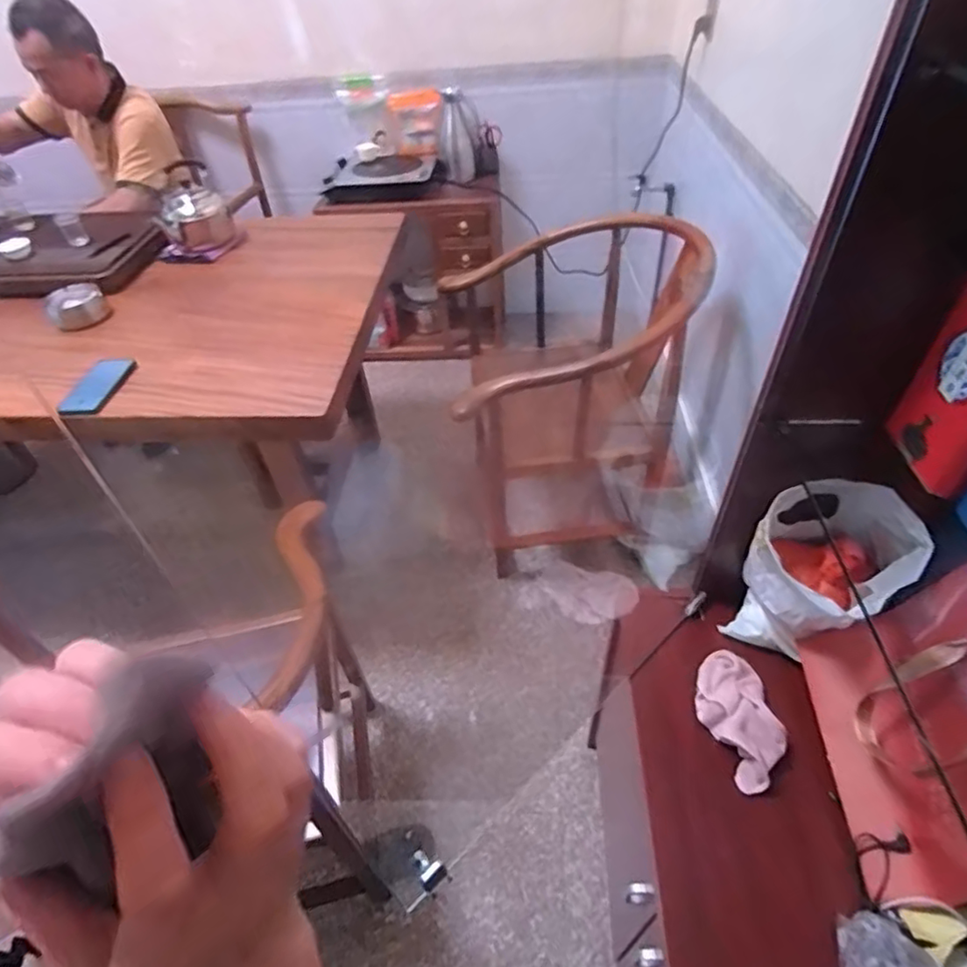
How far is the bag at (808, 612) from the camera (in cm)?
73.0
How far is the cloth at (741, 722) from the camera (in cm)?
74.2
